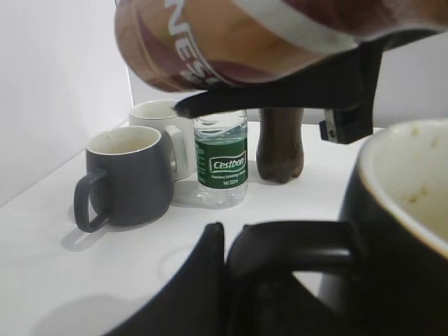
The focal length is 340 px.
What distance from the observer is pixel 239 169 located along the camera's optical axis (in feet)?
1.221

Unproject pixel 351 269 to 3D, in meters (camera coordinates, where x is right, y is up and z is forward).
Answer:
(0.030, -0.026, 0.081)

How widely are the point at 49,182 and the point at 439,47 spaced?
23.72 inches

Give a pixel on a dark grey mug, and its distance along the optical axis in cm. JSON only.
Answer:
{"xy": [126, 178], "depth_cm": 33.5}

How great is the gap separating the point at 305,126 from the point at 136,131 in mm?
328

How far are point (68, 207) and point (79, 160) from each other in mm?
129

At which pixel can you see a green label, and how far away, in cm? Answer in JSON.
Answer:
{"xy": [222, 167], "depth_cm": 36.3}

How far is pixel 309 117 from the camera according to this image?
2.079 ft

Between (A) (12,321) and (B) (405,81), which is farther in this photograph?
(B) (405,81)

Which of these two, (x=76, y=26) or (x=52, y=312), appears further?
(x=76, y=26)

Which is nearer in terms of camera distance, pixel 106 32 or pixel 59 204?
pixel 59 204

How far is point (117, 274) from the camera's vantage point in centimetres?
30.2

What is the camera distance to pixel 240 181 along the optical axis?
1.249 ft

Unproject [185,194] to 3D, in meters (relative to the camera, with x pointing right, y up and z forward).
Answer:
(-0.046, -0.047, 0.414)

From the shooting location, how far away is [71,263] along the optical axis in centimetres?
31.6

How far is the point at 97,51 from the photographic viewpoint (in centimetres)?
57.1

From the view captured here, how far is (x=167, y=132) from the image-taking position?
406 millimetres

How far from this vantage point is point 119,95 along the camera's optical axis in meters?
0.641

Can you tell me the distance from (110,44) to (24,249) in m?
0.392
